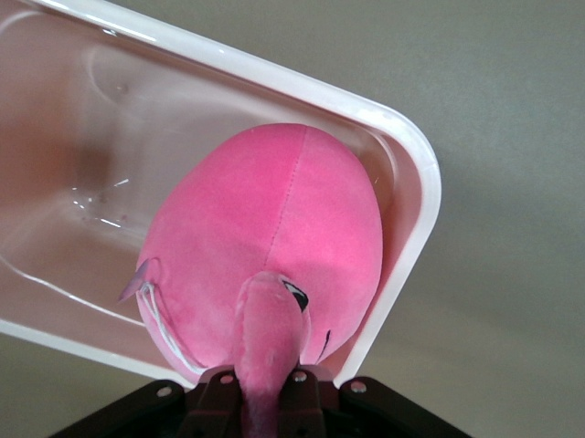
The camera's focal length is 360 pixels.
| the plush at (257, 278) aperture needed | 12 centimeters |
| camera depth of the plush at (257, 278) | 15 centimeters |
